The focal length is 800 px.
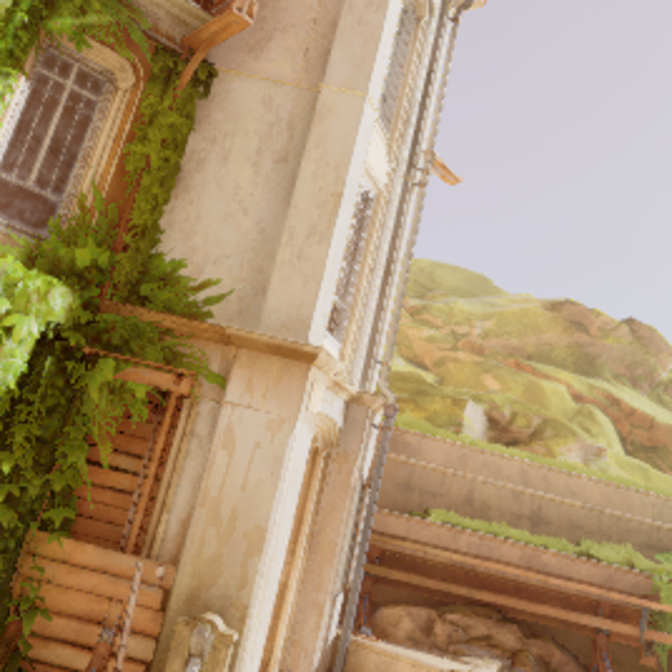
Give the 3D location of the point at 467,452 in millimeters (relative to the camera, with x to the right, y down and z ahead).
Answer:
(2541, 2151, 15982)

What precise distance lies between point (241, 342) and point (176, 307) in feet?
3.68

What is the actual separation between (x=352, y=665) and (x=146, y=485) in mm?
4547

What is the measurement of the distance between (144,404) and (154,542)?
1.68 metres

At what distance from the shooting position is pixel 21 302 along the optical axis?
979cm

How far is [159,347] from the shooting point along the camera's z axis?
10.4 m

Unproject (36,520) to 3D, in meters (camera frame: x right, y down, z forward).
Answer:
(-3.62, 2.15, 10.02)

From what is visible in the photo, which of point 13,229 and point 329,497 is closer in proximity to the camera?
point 13,229

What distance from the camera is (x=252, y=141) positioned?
1139 centimetres

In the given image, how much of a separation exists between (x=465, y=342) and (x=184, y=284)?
17619mm

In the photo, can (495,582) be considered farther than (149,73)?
Yes

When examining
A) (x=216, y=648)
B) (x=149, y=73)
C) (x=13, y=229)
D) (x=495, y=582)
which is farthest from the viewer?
(x=495, y=582)

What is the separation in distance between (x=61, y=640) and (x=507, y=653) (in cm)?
717

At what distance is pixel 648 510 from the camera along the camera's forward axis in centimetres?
1650

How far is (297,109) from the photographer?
11523mm

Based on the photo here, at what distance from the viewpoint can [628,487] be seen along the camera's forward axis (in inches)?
649

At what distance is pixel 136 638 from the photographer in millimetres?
9747

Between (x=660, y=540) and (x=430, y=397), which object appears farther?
(x=430, y=397)

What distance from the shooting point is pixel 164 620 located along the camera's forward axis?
975cm

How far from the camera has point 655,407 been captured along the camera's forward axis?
2696cm

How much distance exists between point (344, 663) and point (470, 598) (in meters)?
3.09

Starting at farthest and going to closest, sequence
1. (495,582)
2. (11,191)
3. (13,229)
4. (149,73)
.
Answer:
(11,191) → (495,582) → (149,73) → (13,229)

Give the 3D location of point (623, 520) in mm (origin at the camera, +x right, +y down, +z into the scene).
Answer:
(5615, 3489, 16363)
